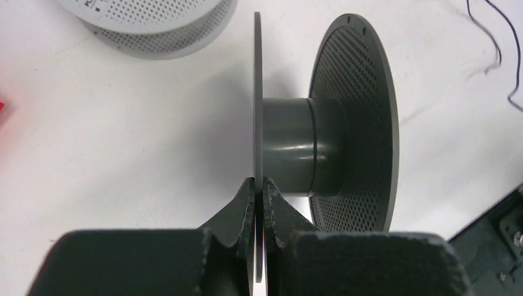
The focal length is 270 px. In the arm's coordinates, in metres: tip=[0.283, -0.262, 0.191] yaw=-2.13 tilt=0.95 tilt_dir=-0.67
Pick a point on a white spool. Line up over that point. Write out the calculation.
White spool: pixel (153, 29)
Going straight down, the gripper lands at: (242, 176)
Gap right in the image ≈ -0.088 m
Gap up in the image ≈ 0.136 m
Image right, in the arm's axes = (cos(yaw), sin(yaw)) = (cos(-2.13), sin(-2.13)) = (-0.531, -0.848)
Image up, in the arm's axes = (-sin(yaw), cos(yaw)) = (0.848, -0.531)
Move = gap right × image right + gap up × image up = -0.088 × (-0.531, -0.848) + 0.136 × (0.848, -0.531) = (0.162, 0.002) m
Goal = tip + move = (0.283, -0.262) + (0.162, 0.002) = (0.445, -0.260) m
Length of the move = √(0.162² + 0.002²) = 0.162 m
Lined up before moving (within 0.02 m)? 0.162 ≥ 0.02, so no
